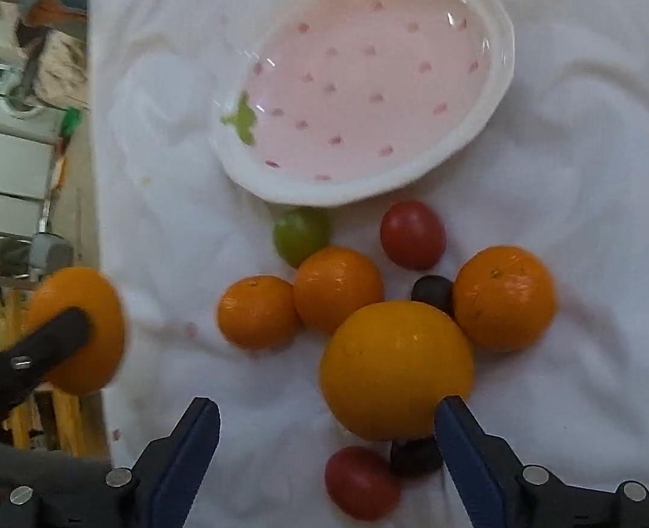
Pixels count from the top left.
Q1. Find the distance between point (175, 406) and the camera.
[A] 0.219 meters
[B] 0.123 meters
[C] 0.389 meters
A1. [A] 0.219 meters

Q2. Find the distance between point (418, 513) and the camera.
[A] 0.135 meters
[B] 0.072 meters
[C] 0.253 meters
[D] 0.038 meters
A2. [A] 0.135 meters

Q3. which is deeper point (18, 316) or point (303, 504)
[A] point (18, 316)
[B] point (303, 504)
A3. [A] point (18, 316)

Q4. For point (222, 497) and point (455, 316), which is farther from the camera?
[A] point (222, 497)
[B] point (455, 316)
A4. [A] point (222, 497)

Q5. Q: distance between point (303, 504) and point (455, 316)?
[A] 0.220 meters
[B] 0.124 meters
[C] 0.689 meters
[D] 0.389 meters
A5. [B] 0.124 meters

